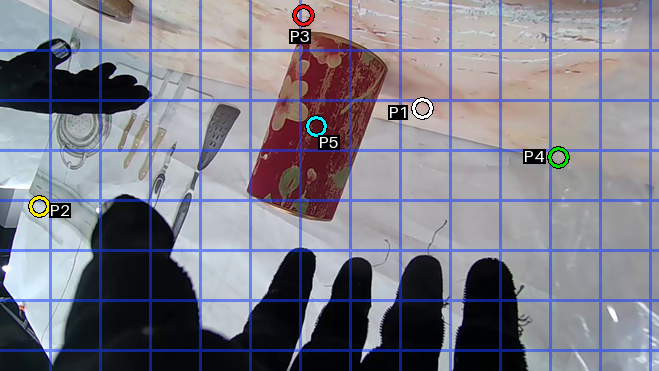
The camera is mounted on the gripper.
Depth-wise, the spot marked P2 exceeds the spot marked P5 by 0.705 meters.
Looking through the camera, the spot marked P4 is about 0.444 meters away.
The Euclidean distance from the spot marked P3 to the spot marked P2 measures 1.218 meters.
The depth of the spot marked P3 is 0.277 meters.
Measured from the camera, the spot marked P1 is 0.446 meters away.
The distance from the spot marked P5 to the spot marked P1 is 0.205 meters.
